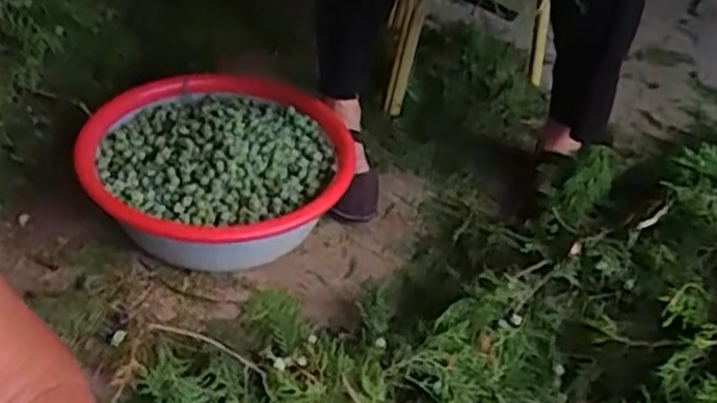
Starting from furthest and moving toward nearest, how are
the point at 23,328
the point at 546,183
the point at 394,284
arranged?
the point at 546,183
the point at 394,284
the point at 23,328

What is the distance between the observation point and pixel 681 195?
103.5 cm

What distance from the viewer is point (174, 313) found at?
3.134 feet

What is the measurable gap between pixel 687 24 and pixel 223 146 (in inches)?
55.68

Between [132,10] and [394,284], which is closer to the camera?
[394,284]

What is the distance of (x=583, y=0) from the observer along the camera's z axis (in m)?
0.838

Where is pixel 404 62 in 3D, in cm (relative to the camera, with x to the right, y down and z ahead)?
(7.9, -23.8, 131.0)

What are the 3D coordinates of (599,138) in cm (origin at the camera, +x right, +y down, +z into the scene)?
(37.0, -9.7, 117.6)

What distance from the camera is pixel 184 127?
3.512ft

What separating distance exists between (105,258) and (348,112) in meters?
0.407

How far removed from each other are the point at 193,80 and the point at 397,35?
0.362 meters

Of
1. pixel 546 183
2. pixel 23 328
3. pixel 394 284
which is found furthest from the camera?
pixel 546 183

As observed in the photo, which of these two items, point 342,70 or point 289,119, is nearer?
point 289,119

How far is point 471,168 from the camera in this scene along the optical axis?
123.5 centimetres

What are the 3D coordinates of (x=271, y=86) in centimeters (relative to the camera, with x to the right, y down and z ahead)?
(-13.6, -18.0, 120.1)

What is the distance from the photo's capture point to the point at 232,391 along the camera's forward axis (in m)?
0.823

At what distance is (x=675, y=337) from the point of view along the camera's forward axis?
0.814 meters

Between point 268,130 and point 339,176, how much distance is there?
0.481 feet

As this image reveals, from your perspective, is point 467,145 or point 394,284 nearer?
point 394,284

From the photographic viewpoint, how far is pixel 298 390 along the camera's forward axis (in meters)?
0.815

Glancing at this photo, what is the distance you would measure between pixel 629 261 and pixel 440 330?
0.264m

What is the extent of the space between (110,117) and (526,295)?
626 millimetres

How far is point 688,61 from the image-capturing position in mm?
1555
